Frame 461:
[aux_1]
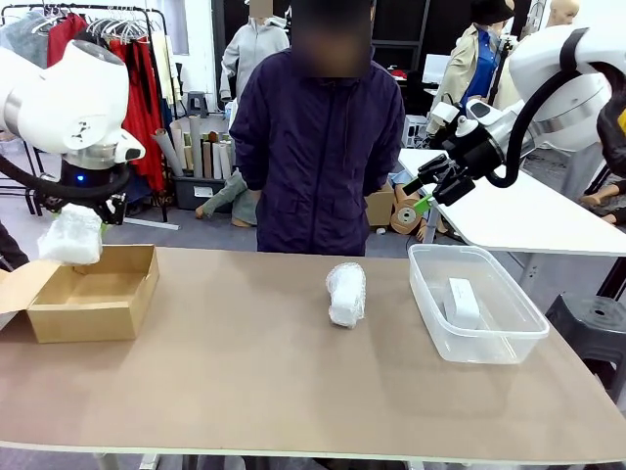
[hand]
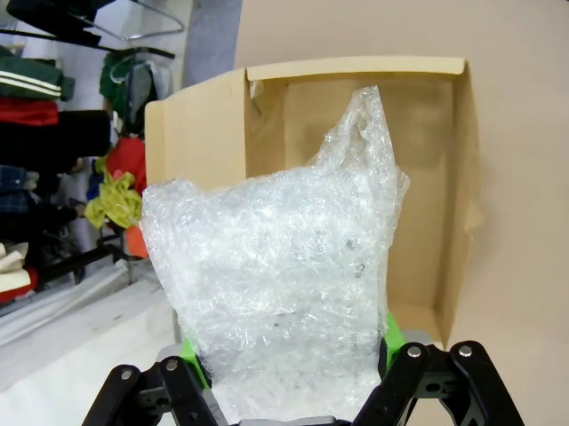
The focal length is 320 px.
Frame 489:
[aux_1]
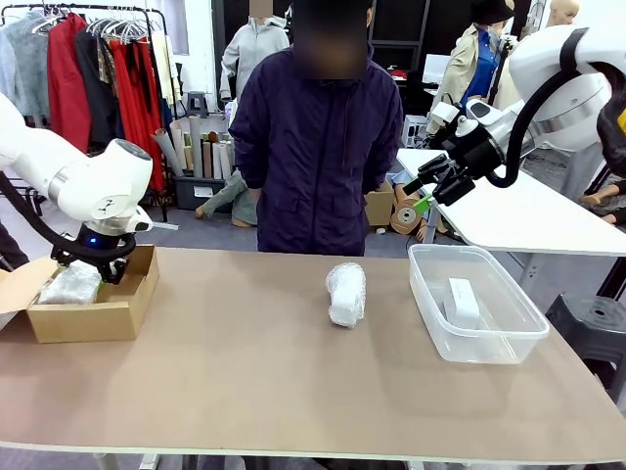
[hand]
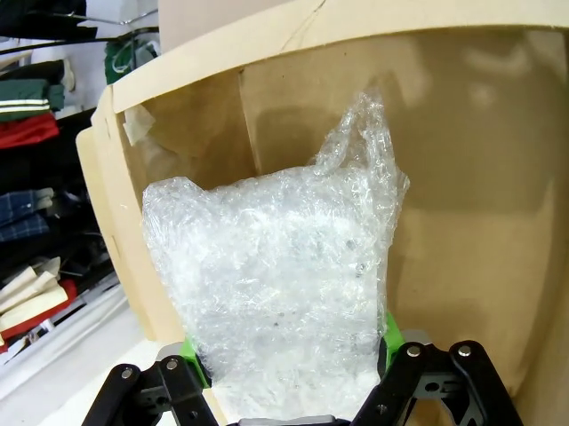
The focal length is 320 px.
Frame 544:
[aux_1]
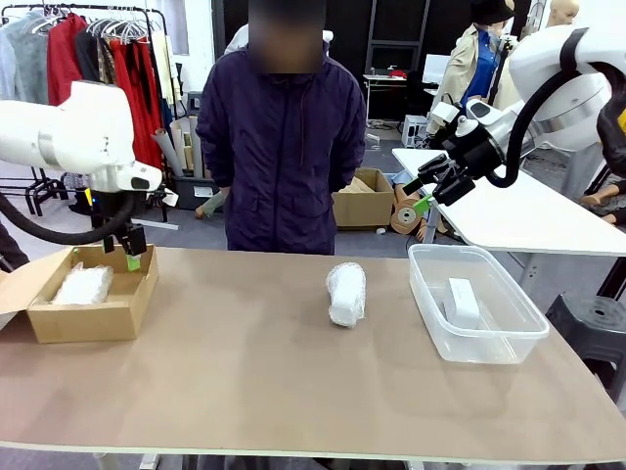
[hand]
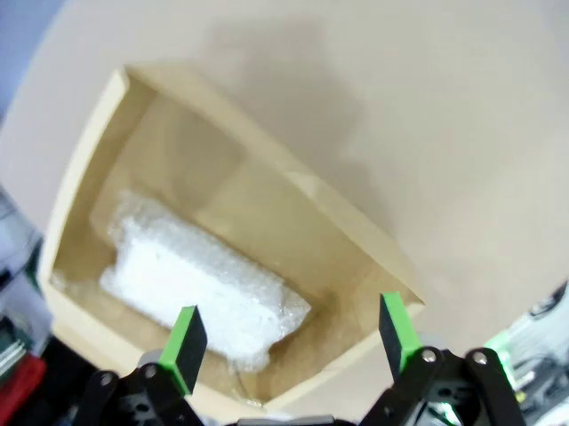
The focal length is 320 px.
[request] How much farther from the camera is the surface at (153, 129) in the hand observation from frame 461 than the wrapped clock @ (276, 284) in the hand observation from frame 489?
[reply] 27.6 cm.
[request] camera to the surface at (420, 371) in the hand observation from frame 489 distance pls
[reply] 8.6 cm.
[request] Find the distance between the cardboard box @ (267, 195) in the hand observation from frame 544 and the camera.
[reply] 26.4 cm.
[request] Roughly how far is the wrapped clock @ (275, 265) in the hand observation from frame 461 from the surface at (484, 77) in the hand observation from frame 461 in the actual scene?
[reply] 30.0 cm.
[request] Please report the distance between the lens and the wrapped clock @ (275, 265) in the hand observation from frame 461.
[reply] 9.8 cm.
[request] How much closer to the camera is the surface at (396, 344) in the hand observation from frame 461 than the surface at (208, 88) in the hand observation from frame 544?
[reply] 12.0 cm.
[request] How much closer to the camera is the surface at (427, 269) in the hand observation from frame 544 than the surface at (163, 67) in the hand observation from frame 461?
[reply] 103.3 cm.
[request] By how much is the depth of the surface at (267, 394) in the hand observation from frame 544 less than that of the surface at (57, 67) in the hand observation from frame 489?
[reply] 135.7 cm.
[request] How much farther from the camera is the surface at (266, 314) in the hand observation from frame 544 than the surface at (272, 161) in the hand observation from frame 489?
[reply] 6.3 cm.
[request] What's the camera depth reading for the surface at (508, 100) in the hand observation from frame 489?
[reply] 11.5 cm.
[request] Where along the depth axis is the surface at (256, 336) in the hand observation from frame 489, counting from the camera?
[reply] 10.7 cm.
